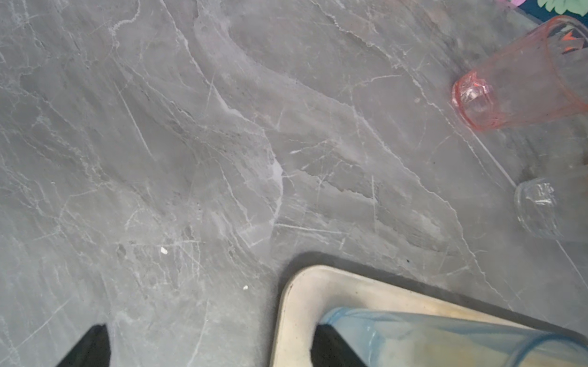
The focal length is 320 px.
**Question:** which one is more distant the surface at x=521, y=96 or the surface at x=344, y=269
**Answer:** surface at x=521, y=96

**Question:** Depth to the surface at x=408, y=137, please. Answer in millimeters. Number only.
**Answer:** 363

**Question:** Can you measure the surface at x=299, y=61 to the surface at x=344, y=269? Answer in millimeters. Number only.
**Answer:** 185

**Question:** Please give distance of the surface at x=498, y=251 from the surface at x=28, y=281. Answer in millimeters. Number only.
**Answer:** 433

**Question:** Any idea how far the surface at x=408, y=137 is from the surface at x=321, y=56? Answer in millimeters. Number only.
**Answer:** 119

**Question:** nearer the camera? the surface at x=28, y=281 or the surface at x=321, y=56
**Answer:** surface at x=28, y=281

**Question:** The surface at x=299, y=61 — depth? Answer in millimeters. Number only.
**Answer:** 313

